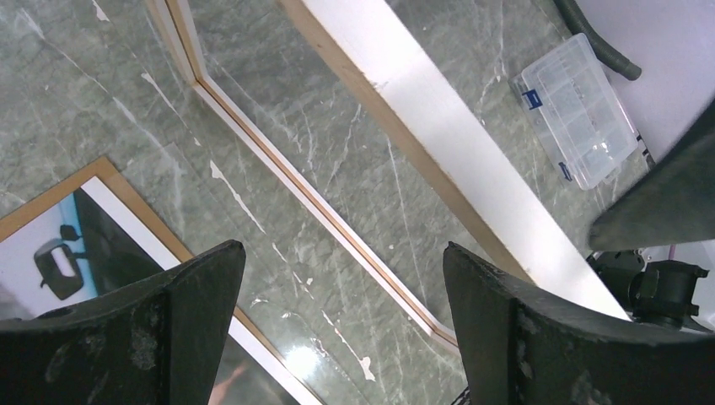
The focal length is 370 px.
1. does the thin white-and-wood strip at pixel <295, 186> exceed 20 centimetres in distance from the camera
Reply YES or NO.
YES
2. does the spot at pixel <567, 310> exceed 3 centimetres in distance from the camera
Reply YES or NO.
YES
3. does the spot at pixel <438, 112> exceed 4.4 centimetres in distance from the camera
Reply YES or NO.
YES
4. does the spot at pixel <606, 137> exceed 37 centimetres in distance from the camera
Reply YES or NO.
YES
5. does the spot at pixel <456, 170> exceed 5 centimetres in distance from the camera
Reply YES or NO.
YES
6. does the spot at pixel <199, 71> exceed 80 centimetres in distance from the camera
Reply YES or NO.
NO
